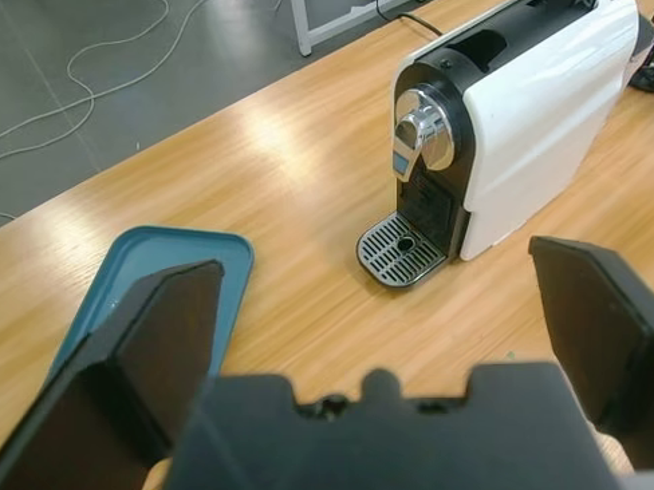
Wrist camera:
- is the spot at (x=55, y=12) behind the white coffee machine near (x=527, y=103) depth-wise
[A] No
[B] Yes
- B
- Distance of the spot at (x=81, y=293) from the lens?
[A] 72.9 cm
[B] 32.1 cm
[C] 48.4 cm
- C
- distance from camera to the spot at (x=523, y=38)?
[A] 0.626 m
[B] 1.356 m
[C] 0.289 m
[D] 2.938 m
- C
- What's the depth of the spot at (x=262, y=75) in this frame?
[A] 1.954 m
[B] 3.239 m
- A
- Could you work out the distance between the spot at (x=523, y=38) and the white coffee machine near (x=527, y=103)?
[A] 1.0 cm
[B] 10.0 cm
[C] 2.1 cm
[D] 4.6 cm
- D
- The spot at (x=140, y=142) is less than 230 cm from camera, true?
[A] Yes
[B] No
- A
